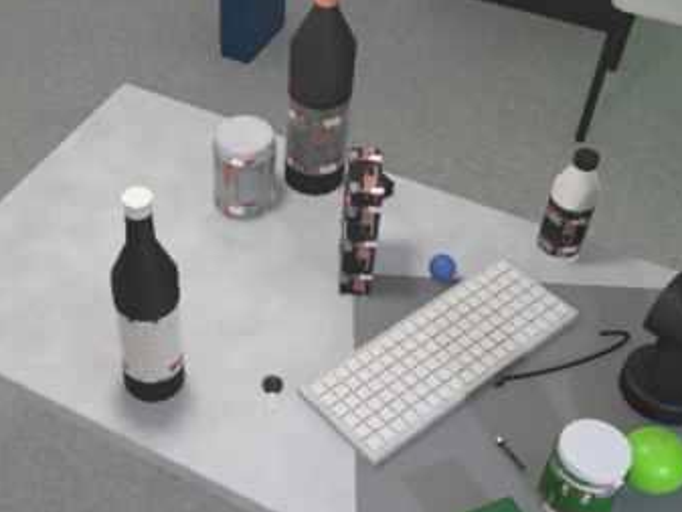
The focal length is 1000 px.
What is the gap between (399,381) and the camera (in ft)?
4.003

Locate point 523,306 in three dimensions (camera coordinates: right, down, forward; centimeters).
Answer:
(22.6, 6.4, 132.0)

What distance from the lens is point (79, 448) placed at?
2.128 meters

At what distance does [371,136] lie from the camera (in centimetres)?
294.2

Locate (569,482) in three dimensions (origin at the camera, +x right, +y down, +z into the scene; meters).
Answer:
(0.230, 0.232, 1.072)

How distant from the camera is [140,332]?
109.3 cm

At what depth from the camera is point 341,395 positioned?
1198mm

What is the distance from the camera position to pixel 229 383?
3.993 feet

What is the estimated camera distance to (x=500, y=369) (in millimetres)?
1251

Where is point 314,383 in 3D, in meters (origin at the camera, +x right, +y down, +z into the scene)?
(-0.033, 0.153, 1.211)

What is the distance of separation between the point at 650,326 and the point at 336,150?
481mm

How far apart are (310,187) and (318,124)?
0.115 m

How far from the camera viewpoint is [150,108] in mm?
1582

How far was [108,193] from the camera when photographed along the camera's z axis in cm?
143.7
